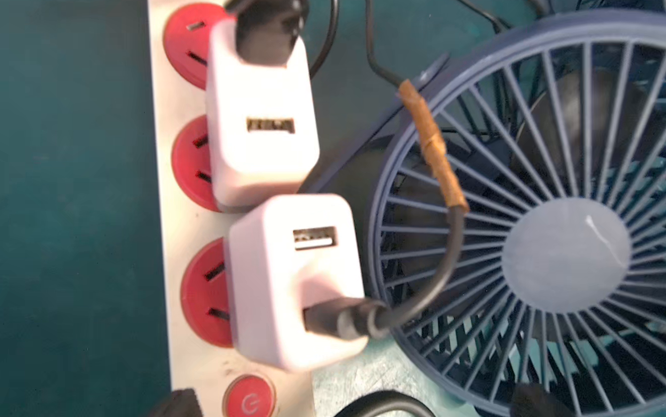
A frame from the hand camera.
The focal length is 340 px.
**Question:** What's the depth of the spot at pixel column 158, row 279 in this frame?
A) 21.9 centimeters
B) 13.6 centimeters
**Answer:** B)

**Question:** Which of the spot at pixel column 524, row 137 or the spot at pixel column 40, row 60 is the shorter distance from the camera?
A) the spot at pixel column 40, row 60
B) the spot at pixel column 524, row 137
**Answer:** B)

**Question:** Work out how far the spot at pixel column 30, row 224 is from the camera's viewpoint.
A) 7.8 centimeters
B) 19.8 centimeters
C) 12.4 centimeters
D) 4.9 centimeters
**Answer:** C)

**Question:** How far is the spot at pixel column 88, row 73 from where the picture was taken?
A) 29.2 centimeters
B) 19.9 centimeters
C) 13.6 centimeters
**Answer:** C)

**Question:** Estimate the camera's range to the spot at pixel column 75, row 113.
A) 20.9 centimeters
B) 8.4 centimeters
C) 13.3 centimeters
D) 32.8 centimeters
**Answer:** C)

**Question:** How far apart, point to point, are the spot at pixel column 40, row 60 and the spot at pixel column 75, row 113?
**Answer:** 2.2 centimeters

